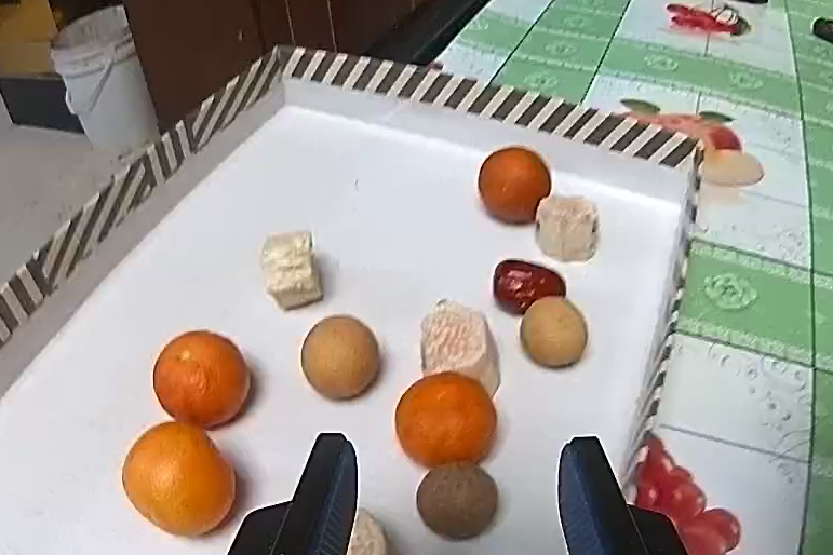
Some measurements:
### Which object has the greater depth, the brown ball at pixel <455, 503> or the red date at pixel <525, 285>? Tell me briefly.
The red date.

### Would the brown ball at pixel <455, 503> make it through a 50 millimetres-wide passage? Yes or no?
Yes

